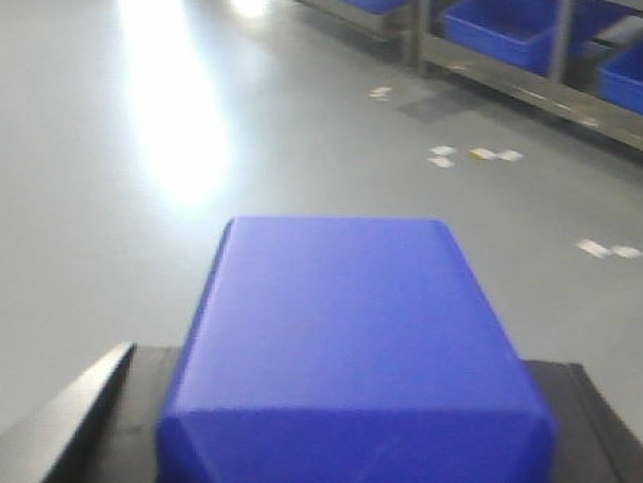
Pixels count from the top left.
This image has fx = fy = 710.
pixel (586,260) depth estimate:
70 in.
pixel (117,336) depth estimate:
63 in.
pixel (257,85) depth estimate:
109 in.
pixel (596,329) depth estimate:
62 in.
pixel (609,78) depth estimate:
83 in.
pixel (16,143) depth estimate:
94 in.
